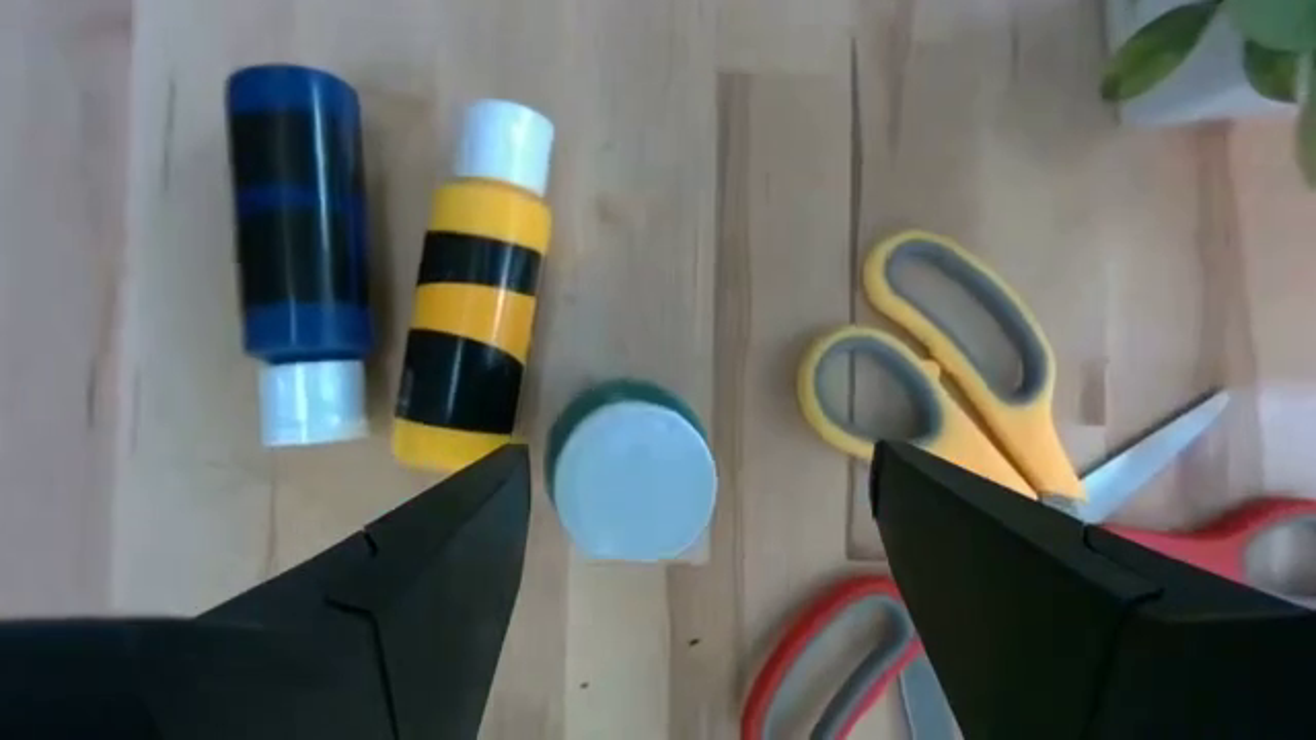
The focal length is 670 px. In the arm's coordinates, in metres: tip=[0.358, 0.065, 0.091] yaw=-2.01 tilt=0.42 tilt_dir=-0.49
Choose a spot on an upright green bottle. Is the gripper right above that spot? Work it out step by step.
Upright green bottle: at (632, 473)
Going straight down, the gripper lands at: (715, 481)
Gap right in the image ≈ -0.014 m
Gap up in the image ≈ 0.001 m
Image right, in the arm's axes = (cos(yaw), sin(yaw)) = (cos(-2.01), sin(-2.01)) = (-0.425, -0.905)
Image up, in the arm's axes = (-sin(yaw), cos(yaw)) = (0.905, -0.425)
Move = gap right × image right + gap up × image up = -0.014 × (-0.425, -0.905) + 0.001 × (0.905, -0.425) = (0.007, 0.012) m
Target = tip + move = (0.358, 0.065) + (0.007, 0.012) = (0.365, 0.077) m
Length of the move = √(0.007² + 0.012²) = 0.014 m
Lined up (within 0.02 m)? 0.014 < 0.02, so yes
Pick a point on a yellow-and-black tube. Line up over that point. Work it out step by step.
Yellow-and-black tube: at (476, 309)
Going straight down, the gripper lands at: (715, 481)
Gap right in the image ≈ -0.055 m
Gap up in the image ≈ 0.037 m
Image right, in the arm's axes = (cos(yaw), sin(yaw)) = (cos(-2.01), sin(-2.01)) = (-0.425, -0.905)
Image up, in the arm's axes = (-sin(yaw), cos(yaw)) = (0.905, -0.425)
Move = gap right × image right + gap up × image up = -0.055 × (-0.425, -0.905) + 0.037 × (0.905, -0.425) = (0.057, 0.034) m
Target = tip + move = (0.358, 0.065) + (0.057, 0.034) = (0.415, 0.099) m
Length of the move = √(0.057² + 0.034²) = 0.066 m
Lined up already (within 0.02 m)? 0.066 ≥ 0.02, so no
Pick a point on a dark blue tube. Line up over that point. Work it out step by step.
Dark blue tube: at (301, 245)
Going straight down, the gripper lands at: (715, 481)
Gap right in the image ≈ -0.100 m
Gap up in the image ≈ 0.053 m
Image right, in the arm's axes = (cos(yaw), sin(yaw)) = (cos(-2.01), sin(-2.01)) = (-0.425, -0.905)
Image up, in the arm's axes = (-sin(yaw), cos(yaw)) = (0.905, -0.425)
Move = gap right × image right + gap up × image up = -0.100 × (-0.425, -0.905) + 0.053 × (0.905, -0.425) = (0.090, 0.068) m
Target = tip + move = (0.358, 0.065) + (0.090, 0.068) = (0.448, 0.133) m
Length of the move = √(0.090² + 0.068²) = 0.113 m
Lined up already (within 0.02 m)? 0.113 ≥ 0.02, so no
